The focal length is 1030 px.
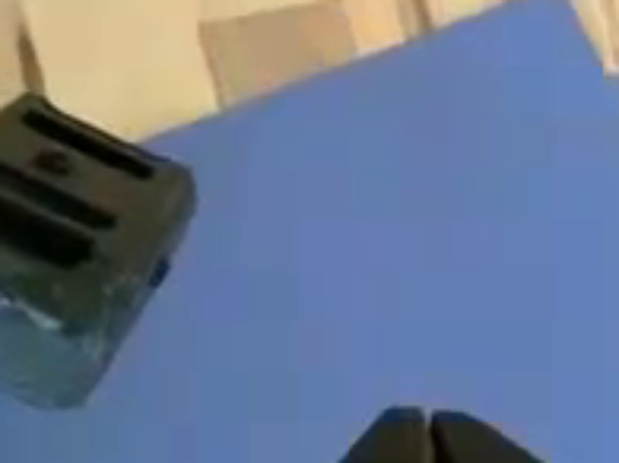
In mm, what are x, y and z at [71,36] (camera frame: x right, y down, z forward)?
(-63, -51, 277)

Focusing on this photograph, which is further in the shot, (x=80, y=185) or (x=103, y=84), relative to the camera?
(x=103, y=84)

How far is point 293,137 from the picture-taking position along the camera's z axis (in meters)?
0.291

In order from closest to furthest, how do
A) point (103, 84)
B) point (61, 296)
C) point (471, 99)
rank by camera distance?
1. point (61, 296)
2. point (103, 84)
3. point (471, 99)

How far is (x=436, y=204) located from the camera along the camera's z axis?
300 mm

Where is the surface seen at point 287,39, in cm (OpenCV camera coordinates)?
(-0.6, -5.4, 29.3)

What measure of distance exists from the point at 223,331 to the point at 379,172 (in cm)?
6.4

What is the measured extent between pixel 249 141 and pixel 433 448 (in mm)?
203

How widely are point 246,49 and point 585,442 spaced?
153mm

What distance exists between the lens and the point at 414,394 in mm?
292

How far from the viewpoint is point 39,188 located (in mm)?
147

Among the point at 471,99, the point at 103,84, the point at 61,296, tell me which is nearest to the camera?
the point at 61,296

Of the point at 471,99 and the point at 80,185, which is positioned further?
the point at 471,99

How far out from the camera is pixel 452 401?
0.969 feet

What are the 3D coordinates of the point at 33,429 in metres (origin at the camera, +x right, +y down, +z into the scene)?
(-0.071, 0.051, 0.265)

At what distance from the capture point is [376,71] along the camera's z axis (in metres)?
0.299

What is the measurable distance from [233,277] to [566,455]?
0.114m

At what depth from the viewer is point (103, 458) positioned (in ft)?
0.882

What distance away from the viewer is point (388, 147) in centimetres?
29.8

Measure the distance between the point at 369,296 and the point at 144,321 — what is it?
6.4 centimetres

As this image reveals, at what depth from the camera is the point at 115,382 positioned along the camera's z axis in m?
0.272
